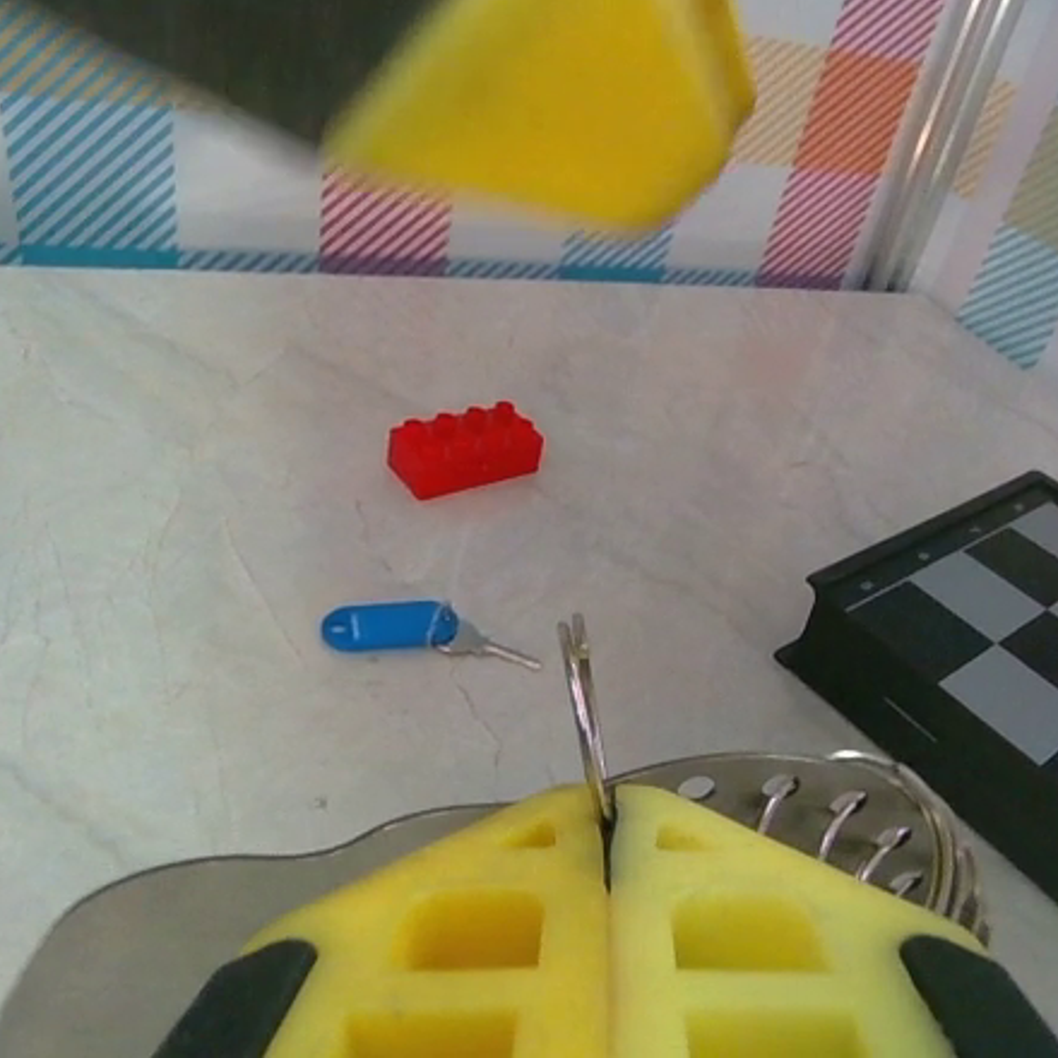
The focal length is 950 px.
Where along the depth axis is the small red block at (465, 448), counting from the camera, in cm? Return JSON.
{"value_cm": 41.8}
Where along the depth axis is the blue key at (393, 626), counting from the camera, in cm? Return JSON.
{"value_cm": 33.7}
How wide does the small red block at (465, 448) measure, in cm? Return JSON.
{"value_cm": 3.5}
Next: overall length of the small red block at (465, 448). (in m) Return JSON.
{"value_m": 0.071}
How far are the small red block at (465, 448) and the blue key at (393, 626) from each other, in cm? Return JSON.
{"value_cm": 10.6}
